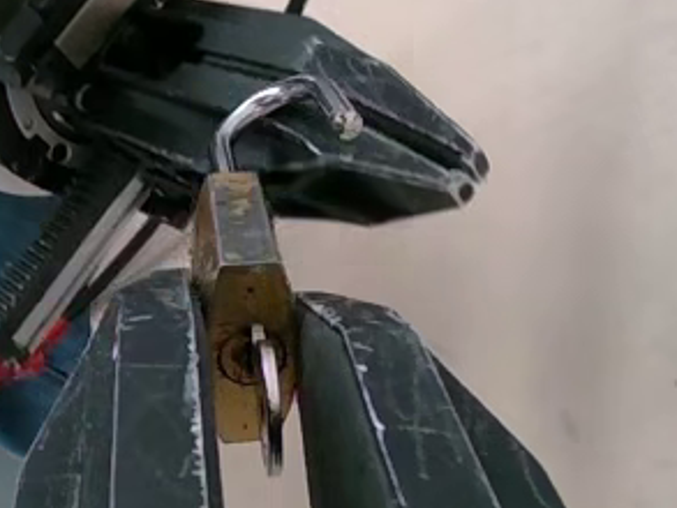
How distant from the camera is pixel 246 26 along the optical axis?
154 millimetres

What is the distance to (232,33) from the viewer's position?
0.507ft

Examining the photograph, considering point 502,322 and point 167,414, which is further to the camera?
point 502,322

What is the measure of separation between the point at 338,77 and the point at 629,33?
6.19 inches

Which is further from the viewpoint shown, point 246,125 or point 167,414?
point 246,125

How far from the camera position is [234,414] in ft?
0.335

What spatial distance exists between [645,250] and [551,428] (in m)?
0.049

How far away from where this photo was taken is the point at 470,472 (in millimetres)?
70

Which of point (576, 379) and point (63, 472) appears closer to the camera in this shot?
point (63, 472)

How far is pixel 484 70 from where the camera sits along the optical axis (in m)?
0.296

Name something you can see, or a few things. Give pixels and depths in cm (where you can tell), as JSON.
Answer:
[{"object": "ring", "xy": [269, 393]}, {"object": "brass padlock", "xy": [239, 255], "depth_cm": 9.1}]

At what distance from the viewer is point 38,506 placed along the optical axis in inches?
2.43

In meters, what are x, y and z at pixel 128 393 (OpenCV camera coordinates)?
(-0.017, 0.011, 0.071)

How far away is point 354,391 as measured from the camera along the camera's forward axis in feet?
0.250

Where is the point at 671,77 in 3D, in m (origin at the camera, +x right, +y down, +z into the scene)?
(0.085, -0.046, 0.255)

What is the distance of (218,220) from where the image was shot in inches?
3.83
